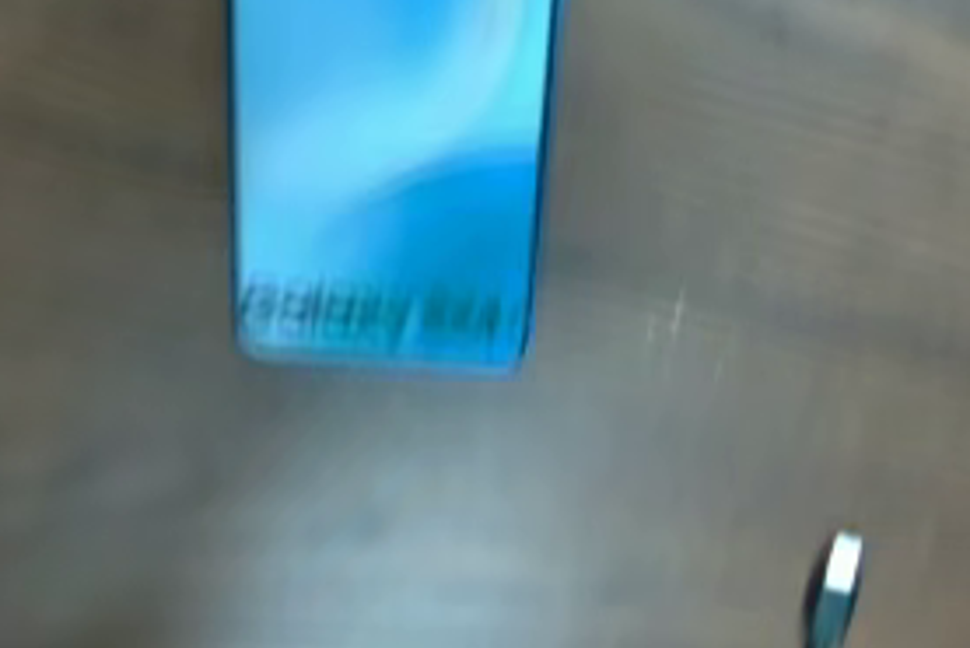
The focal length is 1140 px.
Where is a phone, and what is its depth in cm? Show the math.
Location: (397, 29)
Edges: (229, 42), (555, 42)
Size in pixels = 555 − 229 = 326 px
Physical size ≈ 7.4 cm
Distance = focal length × physical size / size in pixels = 1140 × 7.4 / 326 = 25.9 cm
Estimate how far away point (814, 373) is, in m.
0.291
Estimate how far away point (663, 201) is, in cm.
27.6
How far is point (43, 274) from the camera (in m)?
0.294
